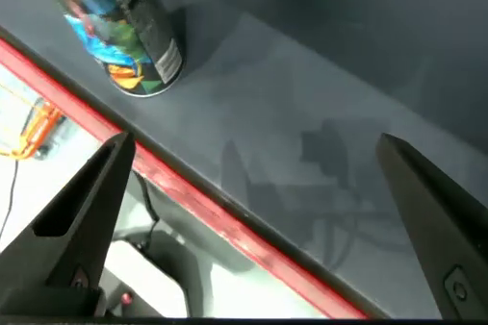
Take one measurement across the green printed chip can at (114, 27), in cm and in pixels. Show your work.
True size ≈ 6.2 cm
Opposite edges: (84, 45), (160, 1)
Size in pixels = √((160 − 84)² + (45 − 1)²) = 88 px
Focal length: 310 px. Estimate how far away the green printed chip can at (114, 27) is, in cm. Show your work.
Depth = focal length × true size / size in pixels = 310 × 6.2 / 88 = 21.8 cm
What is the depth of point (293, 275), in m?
0.241
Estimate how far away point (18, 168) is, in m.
1.259
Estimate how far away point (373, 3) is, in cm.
28.8
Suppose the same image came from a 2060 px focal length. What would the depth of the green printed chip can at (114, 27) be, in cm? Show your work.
Depth = focal length × true size / size in pixels = 2060 × 6.2 / 88 = 145.1 cm
